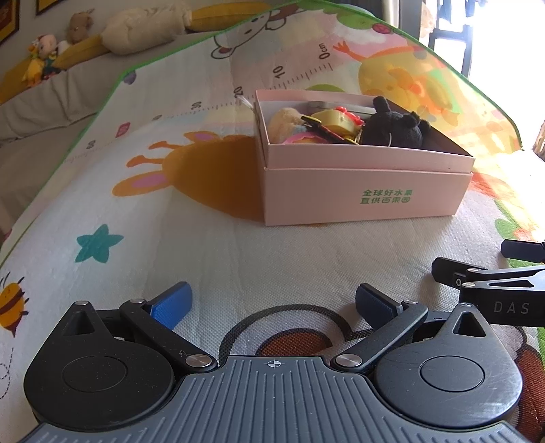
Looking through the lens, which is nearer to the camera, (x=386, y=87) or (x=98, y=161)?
(x=98, y=161)

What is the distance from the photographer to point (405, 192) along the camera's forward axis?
0.191 meters

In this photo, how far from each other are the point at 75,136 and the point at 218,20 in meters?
0.734

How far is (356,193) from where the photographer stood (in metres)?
0.188

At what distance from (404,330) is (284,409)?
0.049m

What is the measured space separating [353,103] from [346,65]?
0.604ft

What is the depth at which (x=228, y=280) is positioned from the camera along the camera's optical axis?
16.4 cm

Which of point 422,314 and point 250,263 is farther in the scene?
point 250,263

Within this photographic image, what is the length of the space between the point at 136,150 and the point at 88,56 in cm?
105.8

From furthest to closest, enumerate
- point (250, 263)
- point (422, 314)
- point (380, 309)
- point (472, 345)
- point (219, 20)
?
point (219, 20)
point (250, 263)
point (380, 309)
point (422, 314)
point (472, 345)

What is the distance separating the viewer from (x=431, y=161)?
17.7 cm

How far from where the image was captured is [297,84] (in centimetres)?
45.4

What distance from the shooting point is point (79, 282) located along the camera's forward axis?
14.7 cm

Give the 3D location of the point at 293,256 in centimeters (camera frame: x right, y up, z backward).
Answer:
(1.5, -2.3, -18.2)

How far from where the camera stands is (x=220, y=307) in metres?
0.148

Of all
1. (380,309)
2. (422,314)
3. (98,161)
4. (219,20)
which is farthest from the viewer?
(219,20)

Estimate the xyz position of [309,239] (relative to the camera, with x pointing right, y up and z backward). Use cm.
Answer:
(2.9, -1.2, -19.6)

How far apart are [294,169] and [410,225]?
0.400 ft

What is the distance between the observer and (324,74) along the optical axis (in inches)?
16.97

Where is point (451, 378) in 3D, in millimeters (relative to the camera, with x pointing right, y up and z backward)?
(44, -38, -42)

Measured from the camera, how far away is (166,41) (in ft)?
2.558

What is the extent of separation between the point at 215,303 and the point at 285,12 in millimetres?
667
